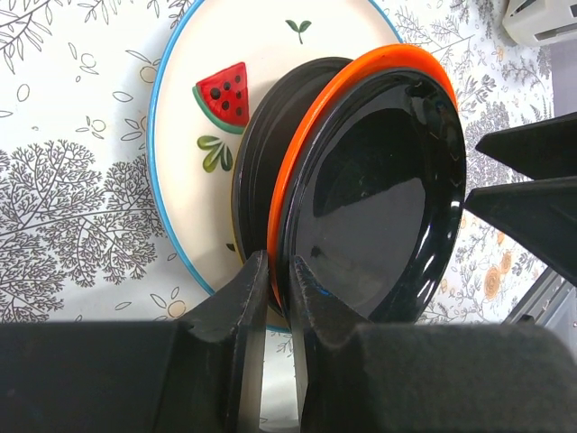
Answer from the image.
Which is the closer of the two, point x=184, y=195 or point x=461, y=100? point x=184, y=195
Tell me if point x=410, y=16 is nearer to the camera than 0.2 m. True or false? False
How far back from the lens is point x=120, y=270 in m? Leave out the unit. 0.170
